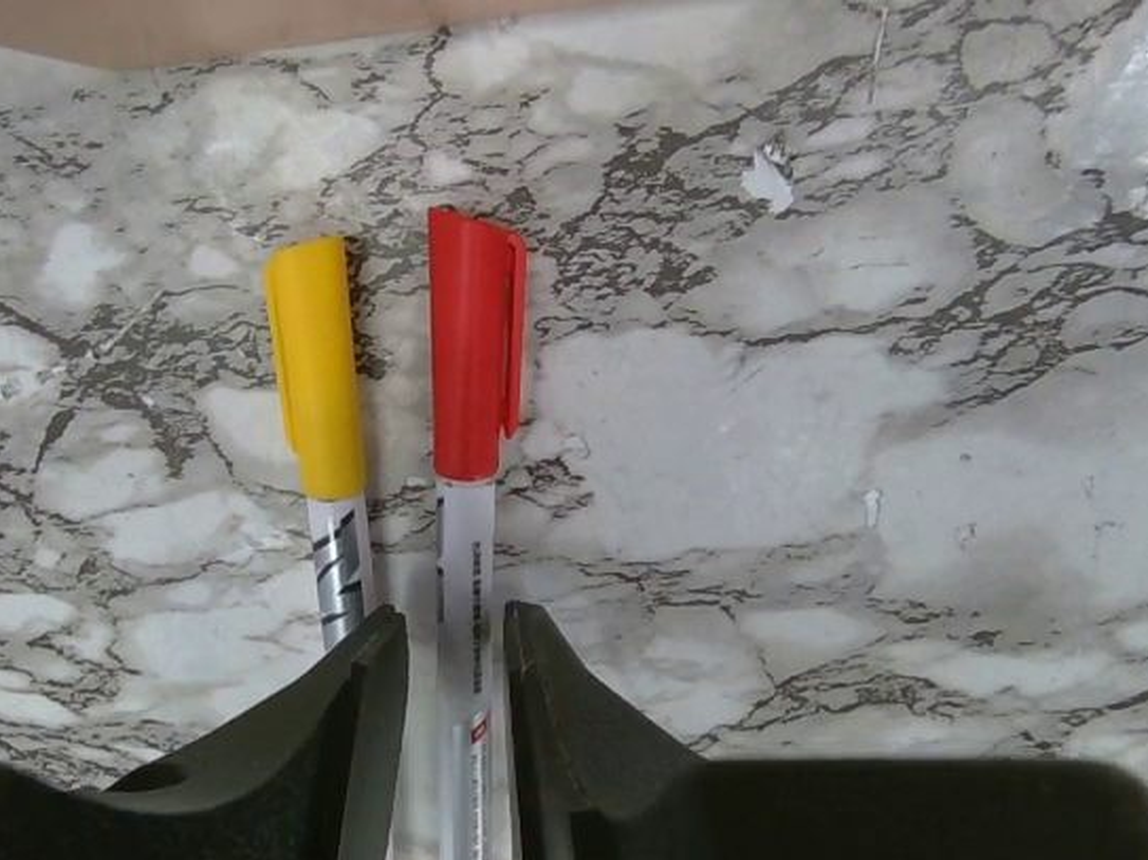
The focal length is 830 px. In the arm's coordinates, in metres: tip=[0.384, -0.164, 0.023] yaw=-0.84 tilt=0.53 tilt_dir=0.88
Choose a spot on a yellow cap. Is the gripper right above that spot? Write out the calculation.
Yellow cap: at (318, 360)
Going straight down, the gripper lands at: (454, 617)
Error right in the image ≈ -0.020 m
Error up in the image ≈ 0.047 m
Image right, in the arm's axes = (cos(yaw), sin(yaw)) = (cos(-0.84), sin(-0.84)) = (0.667, -0.745)
Image up, in the arm's axes = (-sin(yaw), cos(yaw)) = (0.745, 0.667)
Move = error right * image right + error up * image up = -0.020 * (0.667, -0.745) + 0.047 * (0.745, 0.667) = (0.022, 0.046) m
Target = tip + move = (0.384, -0.164) + (0.022, 0.046) = (0.406, -0.118) m
Length of the move = sqrt(0.022^2 + 0.046^2) = 0.051 m
Lined up (within 0.02 m)? 0.051 >= 0.02, so no
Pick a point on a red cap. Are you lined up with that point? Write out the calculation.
Red cap: at (476, 339)
Going straight down, the gripper lands at: (454, 617)
Error right in the image ≈ 0.005 m
Error up in the image ≈ 0.051 m
Image right, in the arm's axes = (cos(yaw), sin(yaw)) = (cos(-0.84), sin(-0.84)) = (0.667, -0.745)
Image up, in the arm's axes = (-sin(yaw), cos(yaw)) = (0.745, 0.667)
Move = error right * image right + error up * image up = 0.005 * (0.667, -0.745) + 0.051 * (0.745, 0.667) = (0.041, 0.030) m
Target = tip + move = (0.384, -0.164) + (0.041, 0.030) = (0.425, -0.134) m
Length of the move = sqrt(0.041^2 + 0.030^2) = 0.051 m
Lined up (within 0.02 m)? 0.051 >= 0.02, so no
